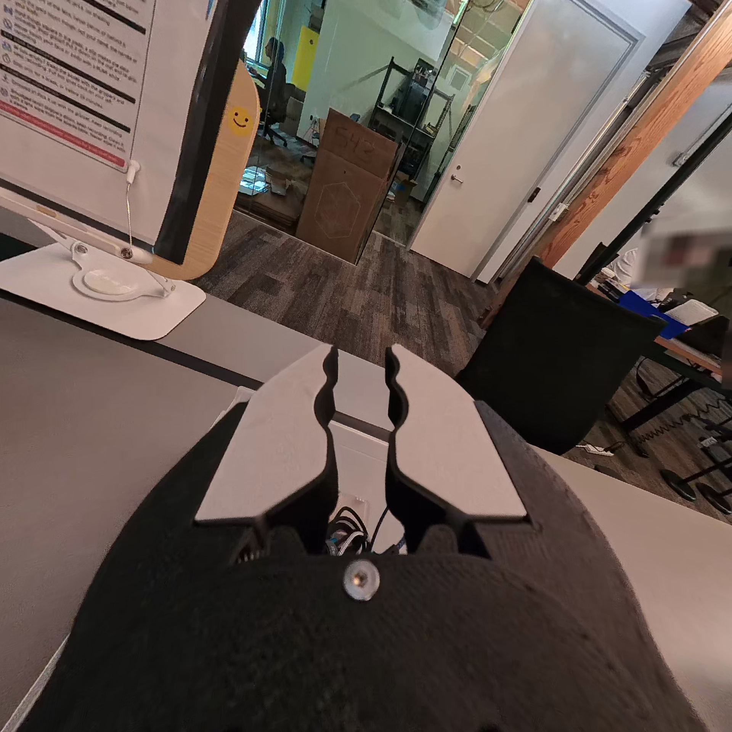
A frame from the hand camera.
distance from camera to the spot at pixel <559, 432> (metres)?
The spot at pixel <559, 432> sits about 0.876 m away.
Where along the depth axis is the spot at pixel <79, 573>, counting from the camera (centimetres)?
The camera is 24.7 cm from the spot at pixel <79, 573>.
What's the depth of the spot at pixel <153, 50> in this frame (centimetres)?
The spot at pixel <153, 50> sits about 28.8 cm away.
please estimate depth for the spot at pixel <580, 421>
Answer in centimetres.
Roughly 86.7 cm.
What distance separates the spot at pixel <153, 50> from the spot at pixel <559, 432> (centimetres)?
About 107.1 cm, straight-line.
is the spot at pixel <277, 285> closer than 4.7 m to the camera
Yep
